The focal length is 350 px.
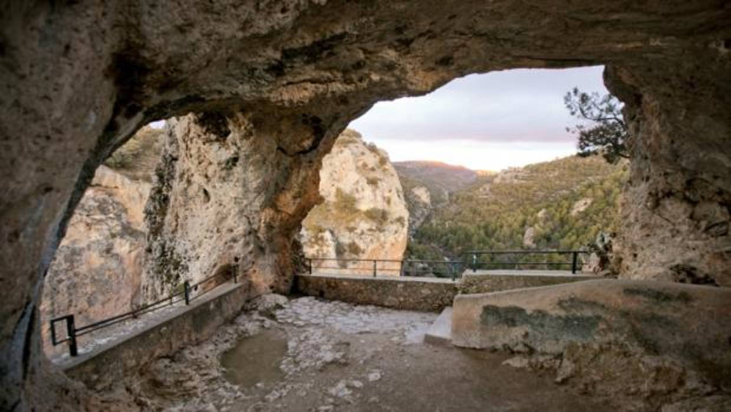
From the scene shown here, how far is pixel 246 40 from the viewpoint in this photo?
3.60 metres

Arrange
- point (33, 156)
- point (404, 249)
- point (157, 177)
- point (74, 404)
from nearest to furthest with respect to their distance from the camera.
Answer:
point (33, 156), point (74, 404), point (157, 177), point (404, 249)

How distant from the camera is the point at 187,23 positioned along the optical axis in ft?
9.21

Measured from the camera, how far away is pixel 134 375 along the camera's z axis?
4824 millimetres

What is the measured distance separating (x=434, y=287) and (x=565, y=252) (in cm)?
299

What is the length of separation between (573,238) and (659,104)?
27.5m

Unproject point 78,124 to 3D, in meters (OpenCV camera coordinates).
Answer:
(-1.89, -0.53, 2.33)

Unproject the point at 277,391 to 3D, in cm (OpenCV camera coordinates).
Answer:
(-125, 264, 505)

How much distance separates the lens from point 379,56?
16.9ft

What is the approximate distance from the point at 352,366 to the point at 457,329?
1.96 m

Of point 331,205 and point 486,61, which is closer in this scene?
point 486,61

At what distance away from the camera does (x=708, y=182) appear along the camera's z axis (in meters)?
5.76

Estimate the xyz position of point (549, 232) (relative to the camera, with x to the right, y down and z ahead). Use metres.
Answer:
(18.38, 2.68, 35.31)

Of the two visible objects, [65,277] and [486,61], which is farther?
[65,277]

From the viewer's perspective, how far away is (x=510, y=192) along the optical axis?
52125mm

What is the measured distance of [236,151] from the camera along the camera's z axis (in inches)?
323

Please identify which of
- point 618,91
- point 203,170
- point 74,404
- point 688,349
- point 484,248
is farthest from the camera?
point 484,248

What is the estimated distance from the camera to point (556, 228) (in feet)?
116

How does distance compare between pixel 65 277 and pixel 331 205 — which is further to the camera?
pixel 331 205

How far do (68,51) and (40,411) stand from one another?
2602 millimetres

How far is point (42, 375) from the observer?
2922 mm

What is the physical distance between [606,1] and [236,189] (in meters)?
7.57

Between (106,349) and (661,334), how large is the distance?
7.30 metres
